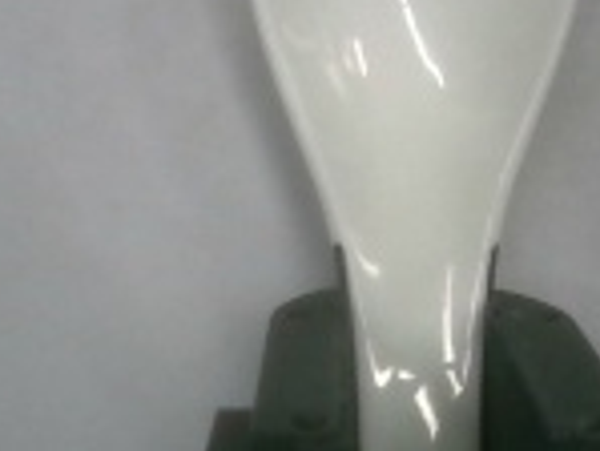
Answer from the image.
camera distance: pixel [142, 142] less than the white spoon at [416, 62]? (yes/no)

No.

